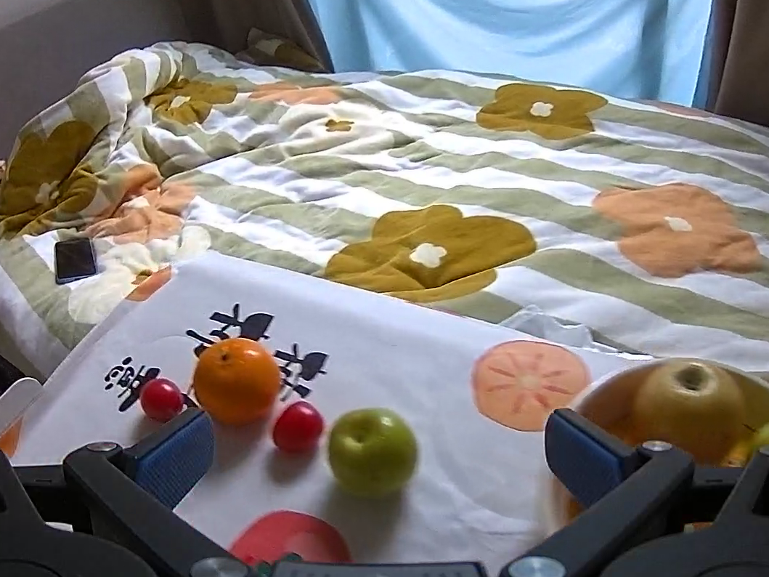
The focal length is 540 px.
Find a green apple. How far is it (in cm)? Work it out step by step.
Position in the image: (372, 452)
Endpoints: (326, 457), (418, 450)
Span in the image = √((418 - 326)² + (457 - 450)²) = 92 px
Real span ≈ 5.2 cm
Depth = focal length × real span / span in the image = 540 × 5.2 / 92 = 30.5 cm
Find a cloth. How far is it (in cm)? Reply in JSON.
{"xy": [441, 349], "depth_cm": 39.7}
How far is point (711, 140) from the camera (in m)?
0.951
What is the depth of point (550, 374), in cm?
36.7
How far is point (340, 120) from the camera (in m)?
1.148
